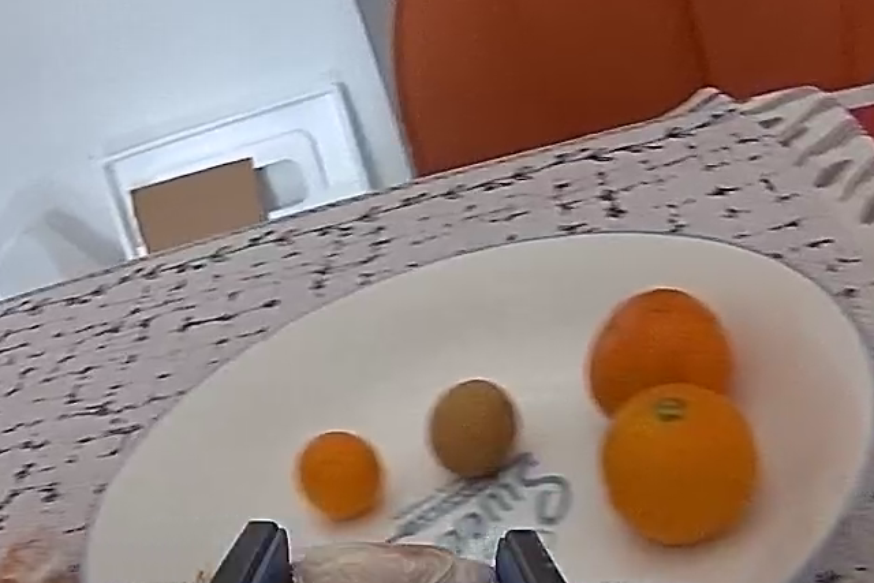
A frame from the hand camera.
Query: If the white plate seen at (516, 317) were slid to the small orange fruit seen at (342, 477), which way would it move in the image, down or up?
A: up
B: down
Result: B: down
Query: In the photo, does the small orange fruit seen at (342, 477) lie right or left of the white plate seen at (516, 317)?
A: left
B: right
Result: A: left
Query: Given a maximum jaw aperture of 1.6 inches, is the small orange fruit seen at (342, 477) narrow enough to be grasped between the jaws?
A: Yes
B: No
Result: A: Yes
